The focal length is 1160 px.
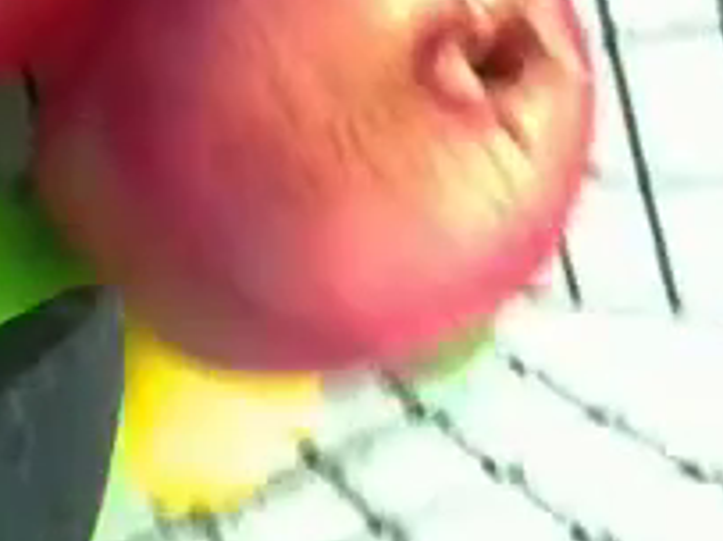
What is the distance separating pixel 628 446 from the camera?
30.8 centimetres

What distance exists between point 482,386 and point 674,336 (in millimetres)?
60

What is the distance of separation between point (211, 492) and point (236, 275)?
0.274ft

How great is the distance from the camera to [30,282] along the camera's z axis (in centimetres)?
17.7

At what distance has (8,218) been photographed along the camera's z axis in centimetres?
18.1

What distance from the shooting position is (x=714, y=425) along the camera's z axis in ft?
1.046

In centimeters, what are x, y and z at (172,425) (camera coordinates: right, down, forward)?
(-3.2, 2.6, 20.6)

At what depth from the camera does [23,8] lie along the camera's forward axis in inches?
7.40

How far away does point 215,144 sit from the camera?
0.482 feet

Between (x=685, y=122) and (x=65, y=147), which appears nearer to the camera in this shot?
(x=65, y=147)

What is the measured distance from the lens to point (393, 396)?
0.920ft

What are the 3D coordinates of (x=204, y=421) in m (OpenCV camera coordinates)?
(-0.027, 0.026, 0.210)

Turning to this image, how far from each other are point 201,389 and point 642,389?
5.71 inches

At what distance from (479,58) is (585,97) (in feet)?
0.058

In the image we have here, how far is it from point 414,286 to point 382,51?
1.22 inches

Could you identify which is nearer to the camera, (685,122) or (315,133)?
(315,133)

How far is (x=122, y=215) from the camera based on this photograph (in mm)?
158

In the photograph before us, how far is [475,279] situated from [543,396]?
0.147 m

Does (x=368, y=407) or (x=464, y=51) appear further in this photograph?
(x=368, y=407)

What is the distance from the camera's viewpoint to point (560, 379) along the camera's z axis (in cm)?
29.8

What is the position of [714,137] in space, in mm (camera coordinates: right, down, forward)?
(96, -36, 307)
